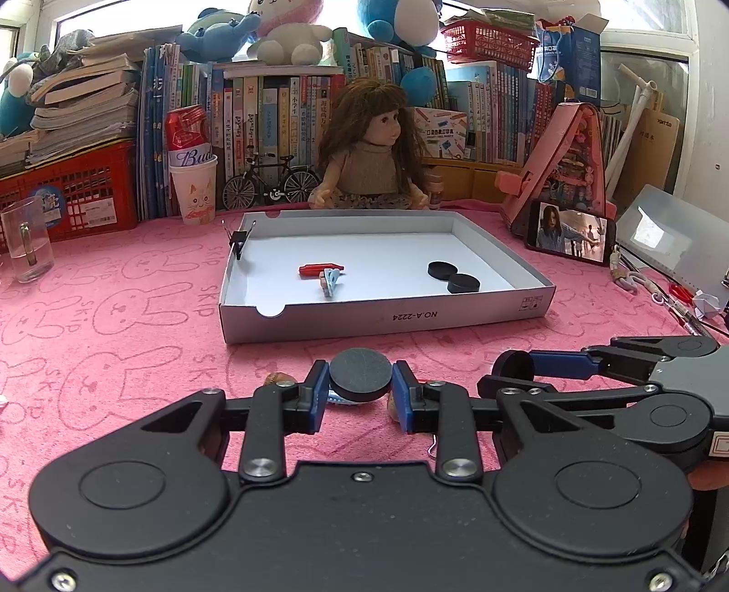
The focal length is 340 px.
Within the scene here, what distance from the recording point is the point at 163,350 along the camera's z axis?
0.23 meters

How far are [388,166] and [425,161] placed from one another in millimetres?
128

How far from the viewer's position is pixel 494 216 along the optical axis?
0.62 meters

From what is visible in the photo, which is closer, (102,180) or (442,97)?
(102,180)

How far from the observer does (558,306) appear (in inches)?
13.11

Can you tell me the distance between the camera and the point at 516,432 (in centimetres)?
7.2

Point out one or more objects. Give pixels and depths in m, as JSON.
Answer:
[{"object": "black disc", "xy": [360, 375], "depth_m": 0.152}, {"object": "white tray", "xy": [387, 314], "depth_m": 0.261}]

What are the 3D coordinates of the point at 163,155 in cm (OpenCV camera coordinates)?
(-32.4, -21.4, 45.5)

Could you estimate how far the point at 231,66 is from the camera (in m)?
0.45

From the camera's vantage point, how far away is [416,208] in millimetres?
497

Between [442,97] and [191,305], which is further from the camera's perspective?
[442,97]

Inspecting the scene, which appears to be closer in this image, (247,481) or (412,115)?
(247,481)

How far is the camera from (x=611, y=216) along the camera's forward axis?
18.96 inches

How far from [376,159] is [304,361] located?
371 millimetres

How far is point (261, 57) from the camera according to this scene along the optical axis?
1.606 feet

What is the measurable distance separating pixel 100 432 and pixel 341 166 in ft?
1.55

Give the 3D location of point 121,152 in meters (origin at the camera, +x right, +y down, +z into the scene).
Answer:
(-0.378, -0.211, 0.402)

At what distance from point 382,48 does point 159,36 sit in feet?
1.37
